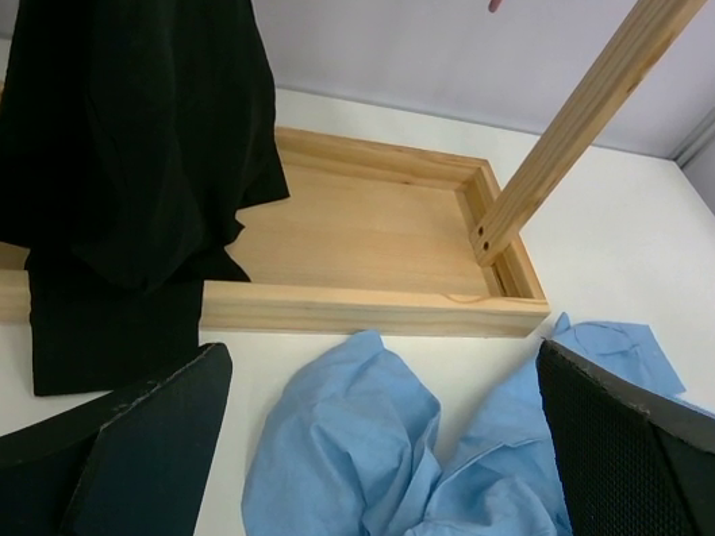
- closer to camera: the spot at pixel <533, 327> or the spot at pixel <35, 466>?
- the spot at pixel <35, 466>
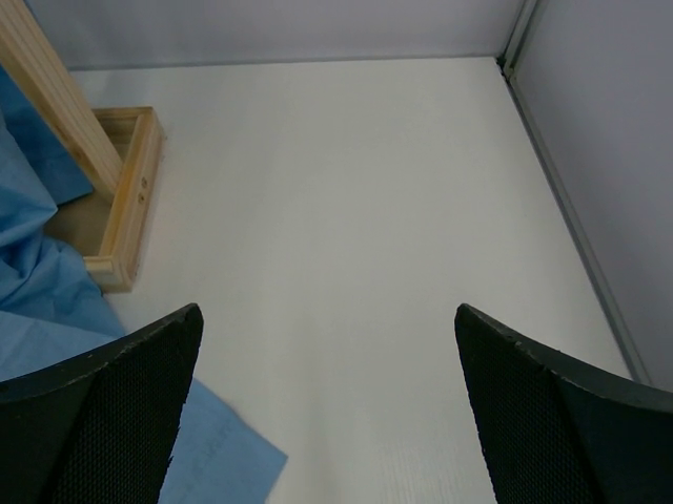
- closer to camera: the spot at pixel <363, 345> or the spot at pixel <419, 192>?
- the spot at pixel <363, 345>
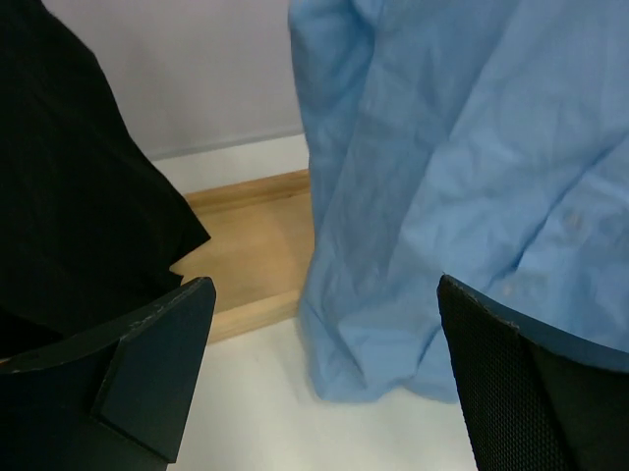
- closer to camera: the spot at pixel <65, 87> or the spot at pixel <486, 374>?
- the spot at pixel <486, 374>
